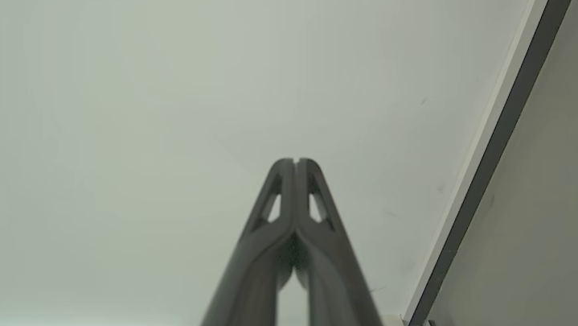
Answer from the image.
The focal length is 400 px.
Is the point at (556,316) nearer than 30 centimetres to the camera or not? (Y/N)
N.
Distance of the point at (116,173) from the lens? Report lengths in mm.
766 millimetres.
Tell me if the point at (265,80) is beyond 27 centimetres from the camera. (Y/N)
Y.
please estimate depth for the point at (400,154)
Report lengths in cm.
76.9 centimetres.
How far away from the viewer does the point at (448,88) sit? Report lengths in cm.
68.8 centimetres.
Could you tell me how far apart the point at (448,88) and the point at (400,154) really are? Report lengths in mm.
155 millimetres.
